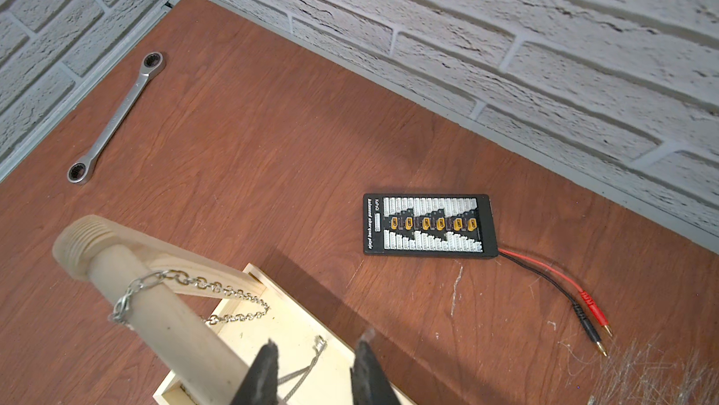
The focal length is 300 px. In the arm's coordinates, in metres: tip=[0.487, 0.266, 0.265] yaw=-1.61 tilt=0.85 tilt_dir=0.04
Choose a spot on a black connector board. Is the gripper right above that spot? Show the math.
Black connector board: pixel (412, 225)
Where the gripper would land: (336, 335)
Offset right in the picture: about 0.087 m
Offset up in the picture: about 0.107 m
Picture right, in the arm's axes = (cos(yaw), sin(yaw)) = (cos(-1.61), sin(-1.61)) = (-0.039, -0.999)
Picture up, in the arm's axes = (-sin(yaw), cos(yaw)) = (0.999, -0.039)
Move = offset right * picture right + offset up * picture up = 0.087 * (-0.039, -0.999) + 0.107 * (0.999, -0.039) = (0.104, -0.091) m
Goal = tip + move = (0.487, 0.266) + (0.104, -0.091) = (0.591, 0.175) m
Length of the move = sqrt(0.104^2 + (-0.091)^2) = 0.138 m
Lined up (within 0.02 m)? 0.138 >= 0.02, so no
